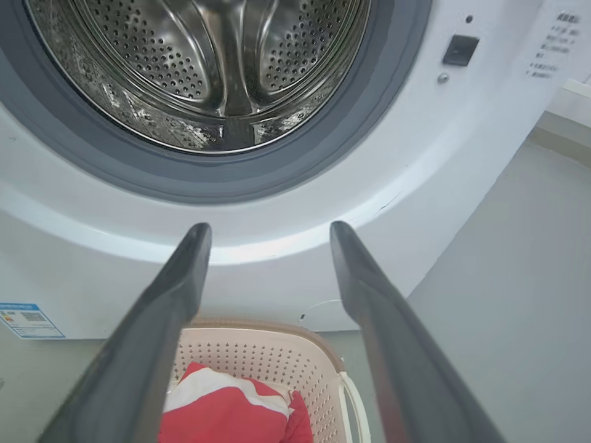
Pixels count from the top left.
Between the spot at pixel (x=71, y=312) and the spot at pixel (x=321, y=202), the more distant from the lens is the spot at pixel (x=71, y=312).
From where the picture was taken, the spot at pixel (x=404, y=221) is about 34cm away.
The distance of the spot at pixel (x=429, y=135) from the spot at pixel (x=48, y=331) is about 58cm.
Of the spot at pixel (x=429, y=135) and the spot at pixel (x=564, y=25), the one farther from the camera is the spot at pixel (x=429, y=135).
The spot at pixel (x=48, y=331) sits 43cm from the camera.
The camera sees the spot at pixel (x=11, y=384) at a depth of 42cm.
